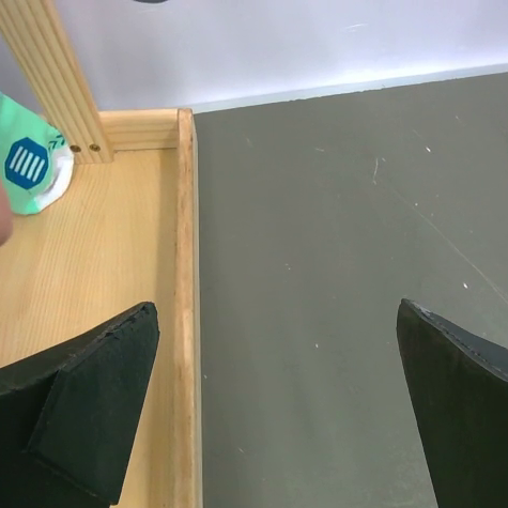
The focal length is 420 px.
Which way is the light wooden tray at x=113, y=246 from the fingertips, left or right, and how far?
left 16.7 cm
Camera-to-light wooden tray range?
about 43.0 cm
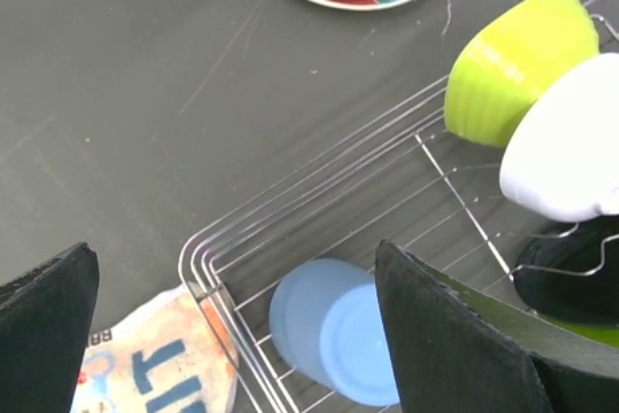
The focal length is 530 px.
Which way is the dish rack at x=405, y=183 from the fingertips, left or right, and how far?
right 13.4 cm
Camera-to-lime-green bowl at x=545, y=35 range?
about 30.9 cm
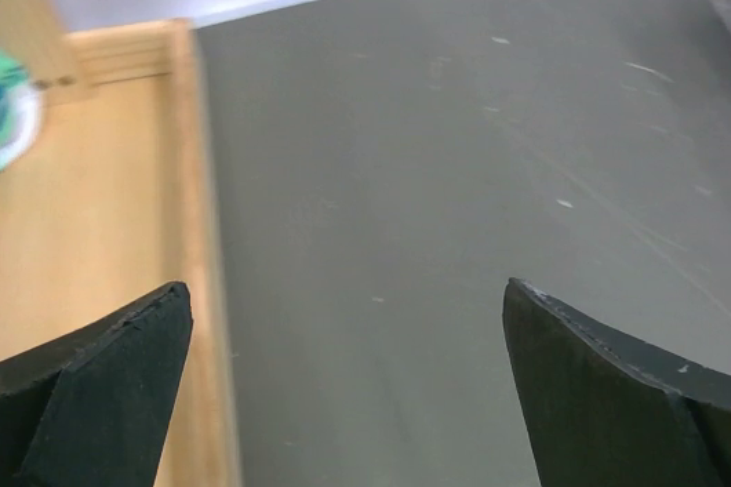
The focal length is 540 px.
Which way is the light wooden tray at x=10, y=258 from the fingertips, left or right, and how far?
left 24.9 cm
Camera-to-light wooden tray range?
about 39.8 cm
